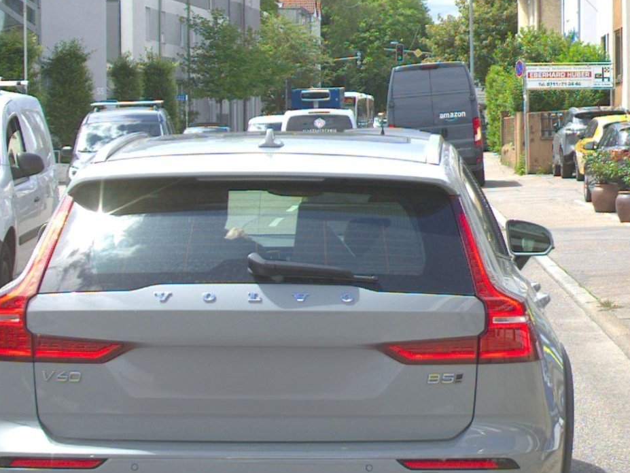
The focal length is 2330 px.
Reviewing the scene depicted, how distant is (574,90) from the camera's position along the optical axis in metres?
65.0

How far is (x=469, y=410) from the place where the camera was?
628 centimetres

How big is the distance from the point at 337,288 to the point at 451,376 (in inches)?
61.3

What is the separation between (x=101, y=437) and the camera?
6289 mm

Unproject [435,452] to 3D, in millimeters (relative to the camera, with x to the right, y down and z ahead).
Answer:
(326, 577, 6265)

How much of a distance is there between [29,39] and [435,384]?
188 feet

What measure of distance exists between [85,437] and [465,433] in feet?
3.36

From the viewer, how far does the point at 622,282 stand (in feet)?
71.2

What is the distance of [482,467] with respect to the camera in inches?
246

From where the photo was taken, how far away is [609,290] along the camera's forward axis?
2085 cm

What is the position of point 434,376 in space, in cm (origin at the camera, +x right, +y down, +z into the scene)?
(32, 37, 630)

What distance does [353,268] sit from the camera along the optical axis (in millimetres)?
7978

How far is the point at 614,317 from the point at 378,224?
10.8 m

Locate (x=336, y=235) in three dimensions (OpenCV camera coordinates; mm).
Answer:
(74, -5, 7976)

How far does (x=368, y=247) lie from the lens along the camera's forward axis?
812 cm

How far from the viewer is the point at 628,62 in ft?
209
